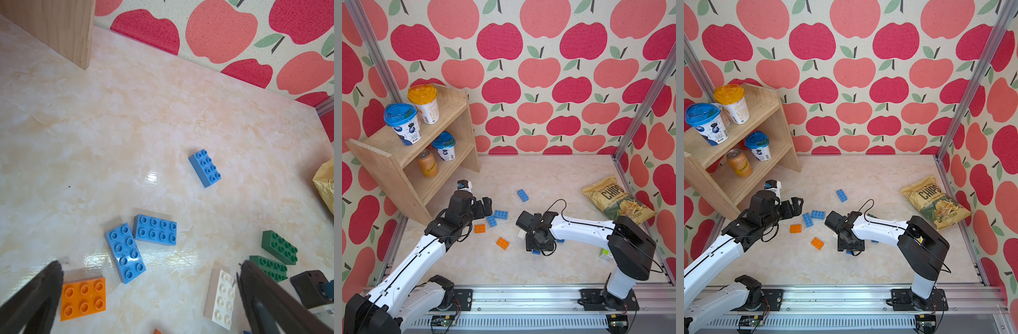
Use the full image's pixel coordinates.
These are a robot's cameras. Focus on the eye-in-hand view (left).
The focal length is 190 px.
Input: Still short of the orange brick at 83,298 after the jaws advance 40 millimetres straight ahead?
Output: Yes
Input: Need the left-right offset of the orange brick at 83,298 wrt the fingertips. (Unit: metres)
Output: 0.080 metres to the left or so.
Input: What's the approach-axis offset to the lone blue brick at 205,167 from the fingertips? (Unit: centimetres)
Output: I'd say 25.1 centimetres.
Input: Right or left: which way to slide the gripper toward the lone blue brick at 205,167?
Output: From what I can see, right.
